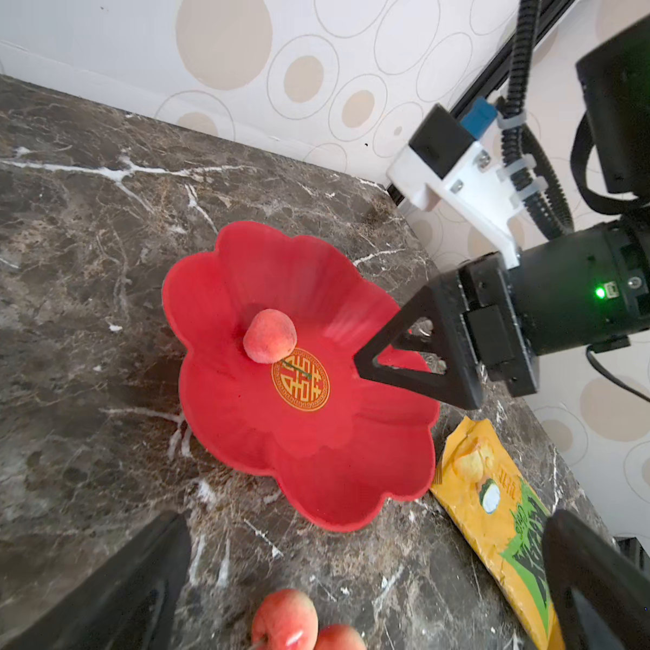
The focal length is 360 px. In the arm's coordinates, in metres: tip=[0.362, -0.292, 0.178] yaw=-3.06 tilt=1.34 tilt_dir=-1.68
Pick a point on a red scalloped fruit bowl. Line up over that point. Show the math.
Red scalloped fruit bowl: pixel (294, 421)
Spot straight below the gripper: (165, 628)
Error right in the image ≈ 0.052 m
Error up in the image ≈ 0.132 m
Image right, in the arm's axes = (cos(yaw), sin(yaw)) = (cos(-3.06), sin(-3.06)) = (-0.997, -0.082)
Image up, in the arm's axes = (-sin(yaw), cos(yaw)) = (0.082, -0.997)
Move = error right × image right + error up × image up = 0.052 × (-0.997, -0.082) + 0.132 × (0.082, -0.997) = (-0.041, -0.136) m
New position = tip + move = (0.362, -0.292) + (-0.041, -0.136) = (0.321, -0.428) m
Distance to move = √((-0.041)² + (-0.136)²) = 0.142 m
Already lined up (within 0.02 m)? 0.142 ≥ 0.02, so no
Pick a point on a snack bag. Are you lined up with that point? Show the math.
Snack bag: pixel (482, 491)
Spot straight below the gripper: (165, 628)
Error right in the image ≈ 0.262 m
Error up in the image ≈ 0.125 m
Image right, in the arm's axes = (cos(yaw), sin(yaw)) = (cos(-3.06), sin(-3.06)) = (-0.997, -0.082)
Image up, in the arm's axes = (-sin(yaw), cos(yaw)) = (0.082, -0.997)
Move = error right × image right + error up × image up = 0.262 × (-0.997, -0.082) + 0.125 × (0.082, -0.997) = (-0.251, -0.146) m
New position = tip + move = (0.362, -0.292) + (-0.251, -0.146) = (0.111, -0.438) m
Distance to move = √((-0.251)² + (-0.146)²) = 0.290 m
Lined up (within 0.02 m)? 0.290 ≥ 0.02, so no
